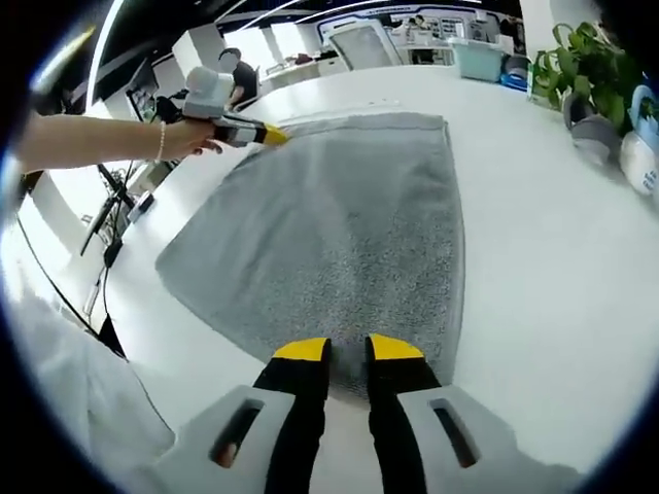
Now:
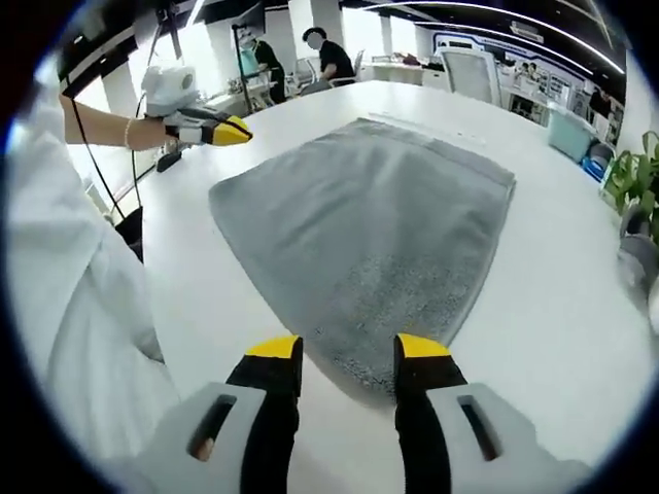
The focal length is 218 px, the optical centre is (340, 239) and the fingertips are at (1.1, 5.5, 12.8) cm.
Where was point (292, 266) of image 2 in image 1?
[260, 306]
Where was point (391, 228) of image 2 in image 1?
[343, 221]
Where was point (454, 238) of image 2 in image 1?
[410, 200]
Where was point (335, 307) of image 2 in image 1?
[322, 330]
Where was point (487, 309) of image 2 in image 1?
[481, 254]
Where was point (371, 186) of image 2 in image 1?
[305, 189]
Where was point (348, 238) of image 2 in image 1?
[303, 251]
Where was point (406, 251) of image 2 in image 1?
[368, 237]
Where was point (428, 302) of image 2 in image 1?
[418, 278]
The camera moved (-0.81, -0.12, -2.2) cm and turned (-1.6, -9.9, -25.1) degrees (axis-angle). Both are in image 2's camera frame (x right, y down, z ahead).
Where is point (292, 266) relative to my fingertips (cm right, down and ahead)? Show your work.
In image 1: (260, 306)
Lens distortion: too large to triangulate
Depth by eye ≈ 18.9 cm
Right of the camera = (x - centre x) * depth / focal length = (292 - 340) * 18.9 / 218 = -4.2 cm
Down from the camera = (y - centre y) * depth / focal length = (266 - 239) * 18.9 / 218 = 2.3 cm
From the fingertips = (right, down, depth) - fingertips = (-4.2, 2.3, 18.9) - (1.1, 5.5, 12.8) = (-5.3, -3.2, 6.1) cm
Is that point where the fingertips would close? no
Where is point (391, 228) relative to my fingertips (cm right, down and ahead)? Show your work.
In image 1: (343, 221)
Lens distortion: small
Corrected for the turn = (343, 221) rotated by (1.6, 9.9, 25.1) degrees = (389, 226)
Parallax in x = 389 - 391 = -2 px, too small to triangulate
Depth by eye ≈ 20.4 cm
Right of the camera = (x - centre x) * depth / focal length = (391 - 340) * 20.4 / 218 = 4.8 cm
Down from the camera = (y - centre y) * depth / focal length = (228 - 239) * 20.4 / 218 = -1.0 cm
From the fingertips = (right, down, depth) - fingertips = (4.8, -1.0, 20.4) - (1.1, 5.5, 12.8) = (3.7, -6.5, 7.6) cm
Is that point where the fingertips would close? no
